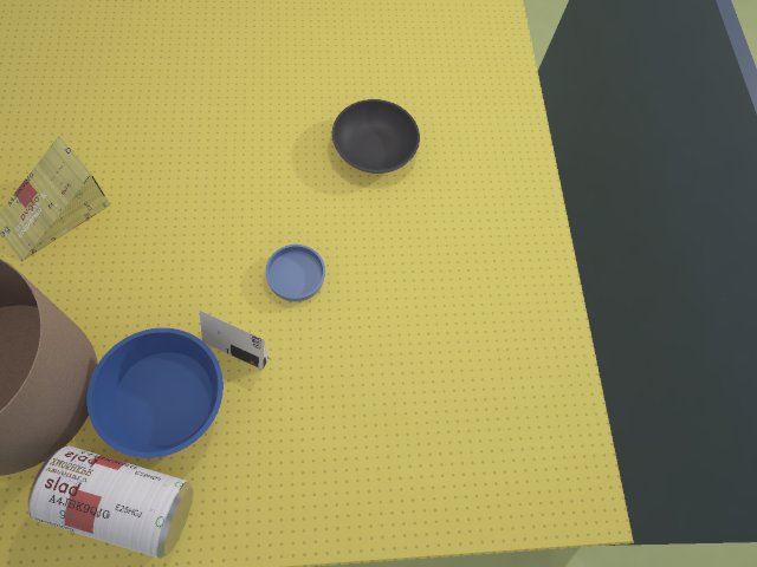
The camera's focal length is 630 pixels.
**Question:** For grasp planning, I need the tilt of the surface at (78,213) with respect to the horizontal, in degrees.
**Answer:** 90

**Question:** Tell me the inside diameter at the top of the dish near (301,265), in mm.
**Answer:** 59

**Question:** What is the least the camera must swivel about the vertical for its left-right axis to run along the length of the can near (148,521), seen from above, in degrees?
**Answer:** 15

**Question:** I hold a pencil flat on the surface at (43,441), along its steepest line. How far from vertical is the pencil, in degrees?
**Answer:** 0

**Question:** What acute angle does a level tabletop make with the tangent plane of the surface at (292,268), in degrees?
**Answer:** 0

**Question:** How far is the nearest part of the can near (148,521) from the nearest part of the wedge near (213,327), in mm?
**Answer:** 130

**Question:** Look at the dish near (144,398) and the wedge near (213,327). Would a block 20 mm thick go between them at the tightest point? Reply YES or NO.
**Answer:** NO

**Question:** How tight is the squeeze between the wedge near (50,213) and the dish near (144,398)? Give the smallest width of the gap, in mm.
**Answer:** 160

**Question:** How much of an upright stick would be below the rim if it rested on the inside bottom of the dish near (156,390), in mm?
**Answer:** 32

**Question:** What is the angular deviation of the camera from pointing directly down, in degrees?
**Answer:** 23

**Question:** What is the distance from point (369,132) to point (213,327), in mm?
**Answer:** 310

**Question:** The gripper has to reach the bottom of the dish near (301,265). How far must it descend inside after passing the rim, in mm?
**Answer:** 10

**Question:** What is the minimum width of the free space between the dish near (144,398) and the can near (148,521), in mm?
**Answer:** 7

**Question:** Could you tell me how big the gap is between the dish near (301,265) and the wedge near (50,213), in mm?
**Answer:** 193

